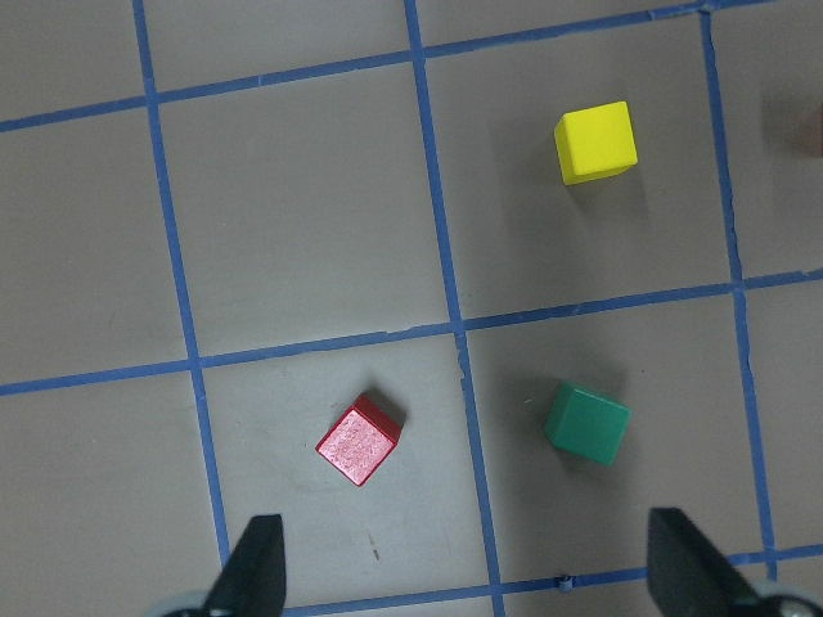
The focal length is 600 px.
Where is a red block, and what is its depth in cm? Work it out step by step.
Pixel: (364, 436)
Opposite edges: (337, 467), (383, 414)
Span in pixels = sqrt((383 - 337)^2 + (467 - 414)^2) = 70 px
Physical span: about 5.8 cm
Depth = focal length * physical span / span in pixels = 600 * 5.8 / 70 = 49.7 cm
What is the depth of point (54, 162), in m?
0.54
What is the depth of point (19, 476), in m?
0.55
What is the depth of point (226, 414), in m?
0.54
